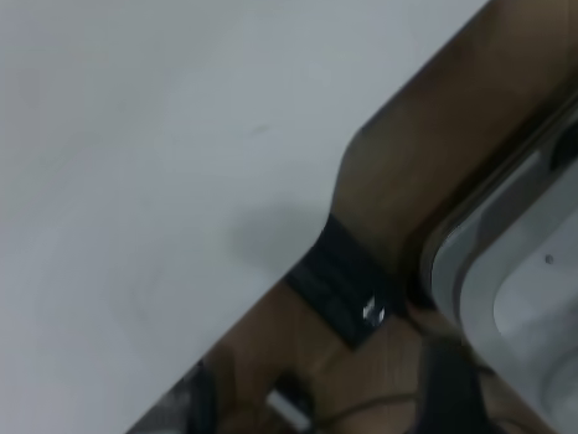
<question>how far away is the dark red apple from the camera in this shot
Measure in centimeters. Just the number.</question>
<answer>no dark red apple visible</answer>
<question>What's the depth of the black bracket in this frame? Measure in centimeters. Just the number.</question>
<answer>113.6</answer>
